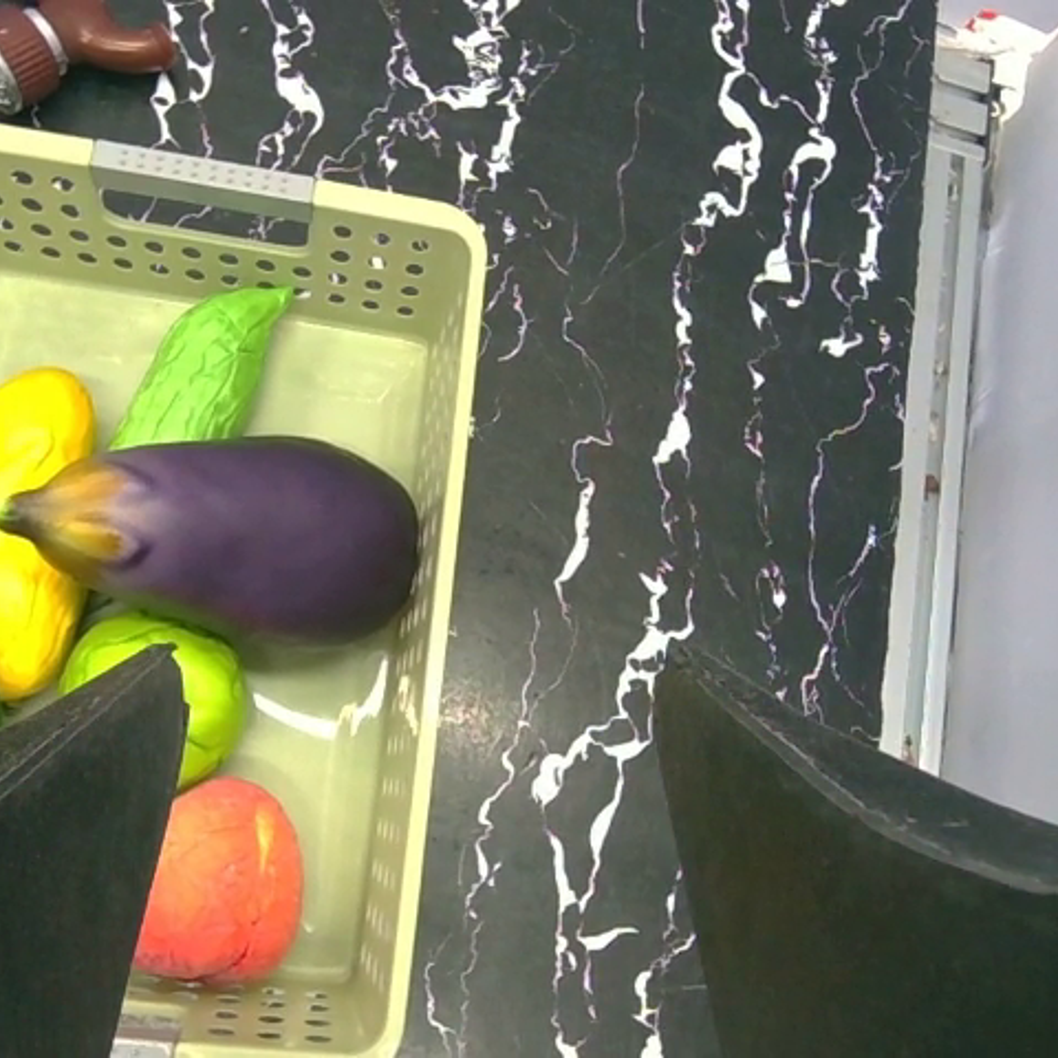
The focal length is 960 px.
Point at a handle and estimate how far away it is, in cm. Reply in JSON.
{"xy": [157, 175], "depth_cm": 33.7}
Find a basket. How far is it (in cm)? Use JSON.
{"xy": [16, 276], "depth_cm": 40.2}
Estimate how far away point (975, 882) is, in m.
0.062
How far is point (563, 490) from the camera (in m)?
0.420
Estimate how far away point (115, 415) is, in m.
0.395
